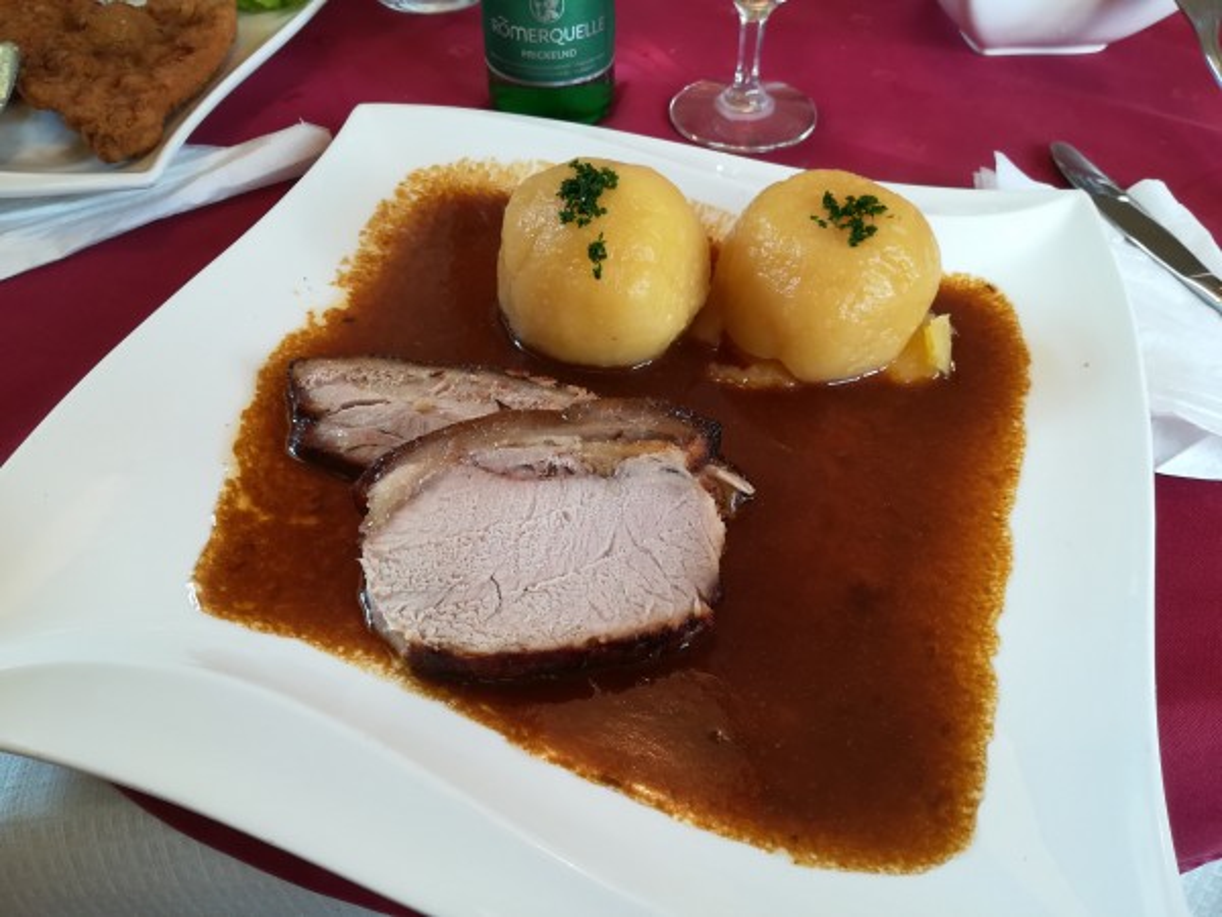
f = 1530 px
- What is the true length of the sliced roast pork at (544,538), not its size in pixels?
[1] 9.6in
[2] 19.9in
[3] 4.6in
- 3
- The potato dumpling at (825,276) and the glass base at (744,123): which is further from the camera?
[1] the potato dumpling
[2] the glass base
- 2
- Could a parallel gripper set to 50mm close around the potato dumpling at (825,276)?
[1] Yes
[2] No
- 2
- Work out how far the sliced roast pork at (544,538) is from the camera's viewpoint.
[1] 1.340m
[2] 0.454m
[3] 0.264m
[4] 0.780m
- 2
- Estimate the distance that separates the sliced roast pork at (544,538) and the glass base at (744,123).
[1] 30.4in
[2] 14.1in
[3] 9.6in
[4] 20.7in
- 3
